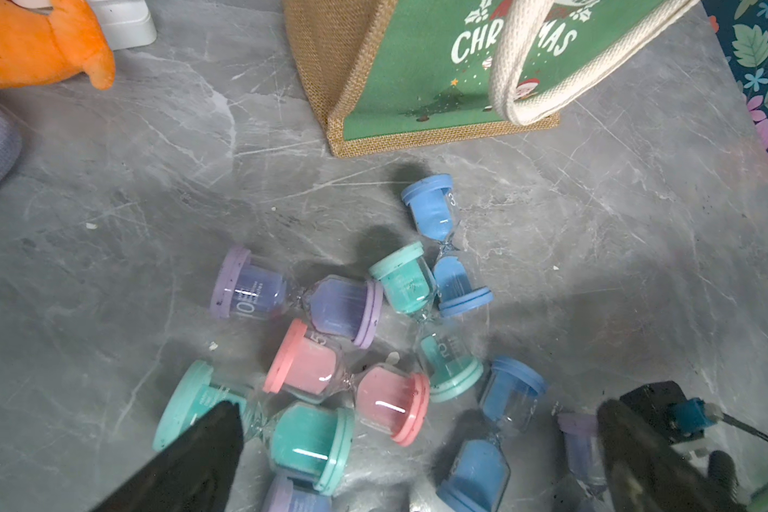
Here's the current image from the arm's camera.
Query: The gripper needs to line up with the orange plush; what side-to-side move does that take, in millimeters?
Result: Left by 231 mm.
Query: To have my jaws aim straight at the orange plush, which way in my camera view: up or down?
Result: Up.
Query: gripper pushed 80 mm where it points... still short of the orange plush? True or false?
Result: True.
